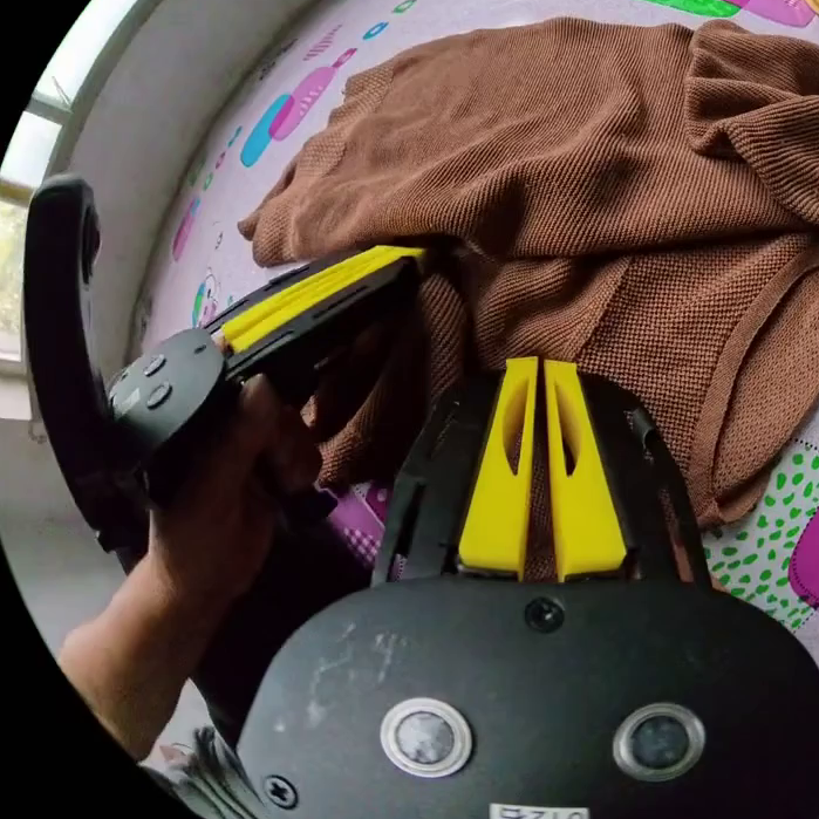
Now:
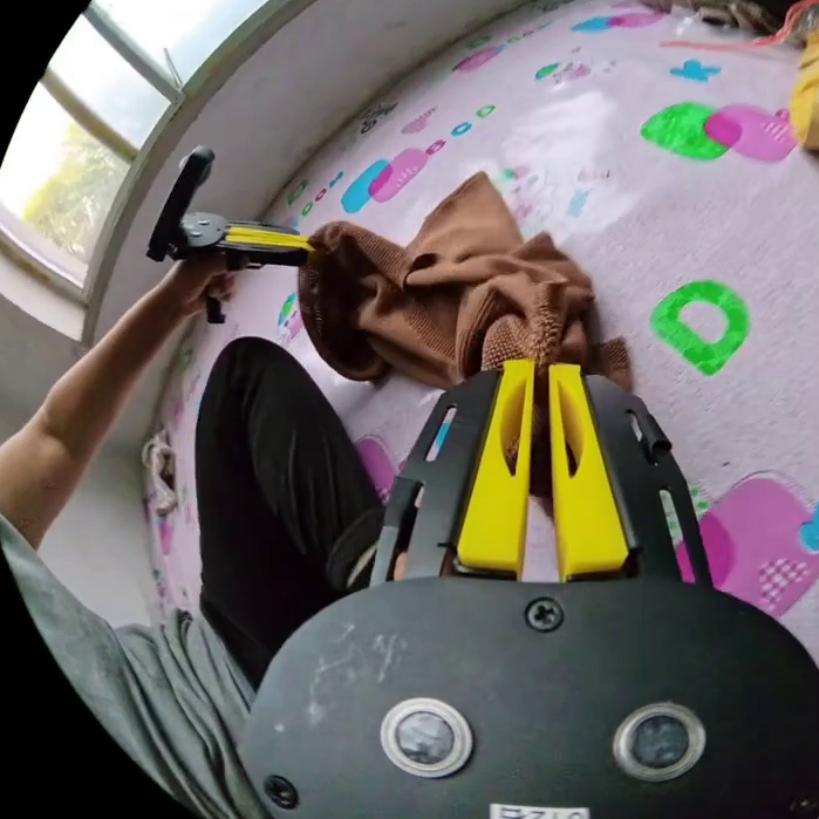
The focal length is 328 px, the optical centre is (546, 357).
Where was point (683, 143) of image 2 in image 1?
out of view
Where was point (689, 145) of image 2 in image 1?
[691, 2]
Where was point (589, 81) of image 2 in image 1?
out of view
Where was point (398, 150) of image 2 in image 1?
[301, 78]
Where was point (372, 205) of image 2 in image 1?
[273, 147]
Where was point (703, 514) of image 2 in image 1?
out of view
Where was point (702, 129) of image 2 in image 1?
out of view
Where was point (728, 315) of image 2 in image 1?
hidden
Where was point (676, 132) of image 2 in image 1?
out of view
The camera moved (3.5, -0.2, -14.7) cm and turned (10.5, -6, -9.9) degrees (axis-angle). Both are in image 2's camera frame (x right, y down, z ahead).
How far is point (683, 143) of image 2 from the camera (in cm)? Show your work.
Match in image 1: out of view, so can't triangulate
Depth ~ 39.5 cm
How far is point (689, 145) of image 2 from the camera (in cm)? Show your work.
Match in image 1: (691, 2)
Lens distortion: too large to triangulate
Depth ~ 39.2 cm
